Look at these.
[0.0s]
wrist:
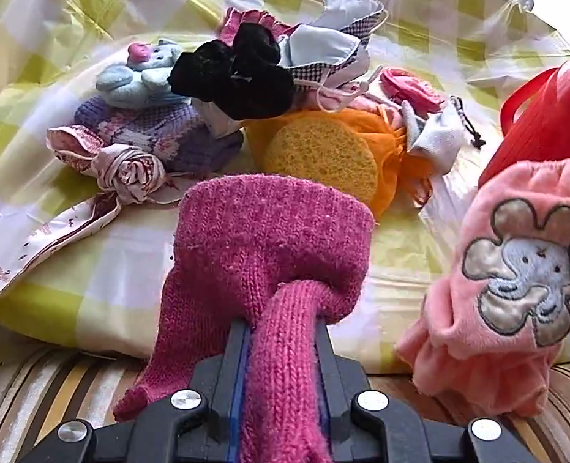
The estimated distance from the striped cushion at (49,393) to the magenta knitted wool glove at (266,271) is 15 centimeters.
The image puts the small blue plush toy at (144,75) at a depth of 25 centimeters.
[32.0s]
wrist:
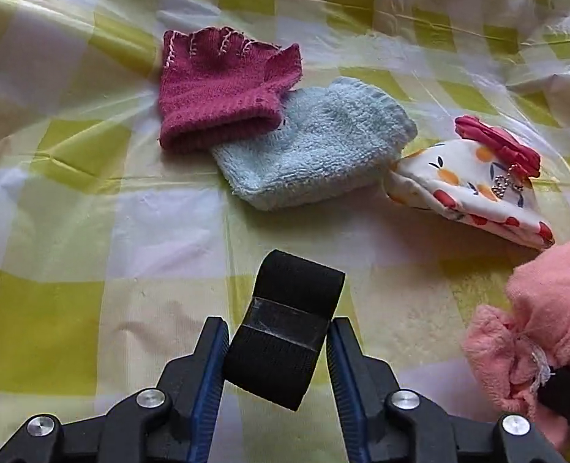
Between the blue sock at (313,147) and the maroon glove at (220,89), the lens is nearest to the blue sock.
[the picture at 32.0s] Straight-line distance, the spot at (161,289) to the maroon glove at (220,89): 15 centimeters.
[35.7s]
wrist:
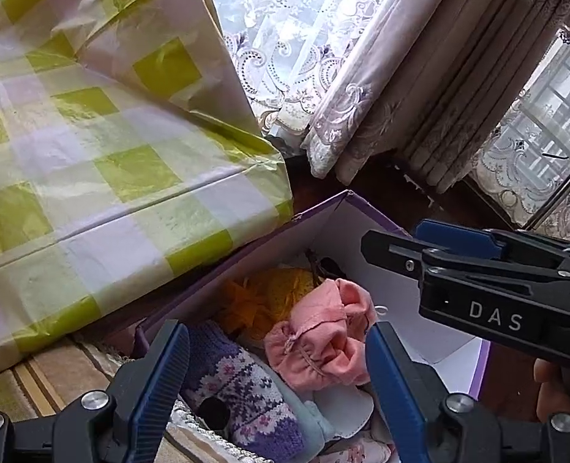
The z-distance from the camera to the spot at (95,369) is 17 centimeters.
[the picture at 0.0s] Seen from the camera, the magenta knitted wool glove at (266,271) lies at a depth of 12 centimeters.
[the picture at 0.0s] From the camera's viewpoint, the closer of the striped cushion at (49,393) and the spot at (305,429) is the spot at (305,429).
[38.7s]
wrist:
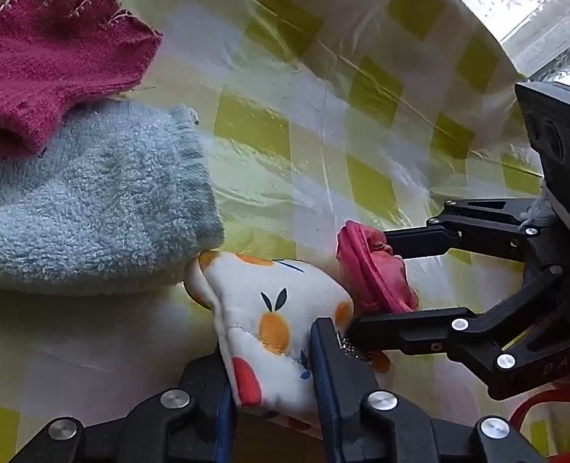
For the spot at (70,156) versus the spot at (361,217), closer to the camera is the spot at (70,156).
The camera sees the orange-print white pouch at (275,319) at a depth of 11 centimeters.
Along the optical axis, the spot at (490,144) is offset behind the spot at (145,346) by 28 centimeters.
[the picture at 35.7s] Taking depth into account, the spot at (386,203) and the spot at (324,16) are 90 centimeters apart.
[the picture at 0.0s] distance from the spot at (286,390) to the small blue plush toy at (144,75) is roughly 25 centimeters
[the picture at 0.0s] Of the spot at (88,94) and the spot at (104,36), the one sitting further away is the spot at (104,36).
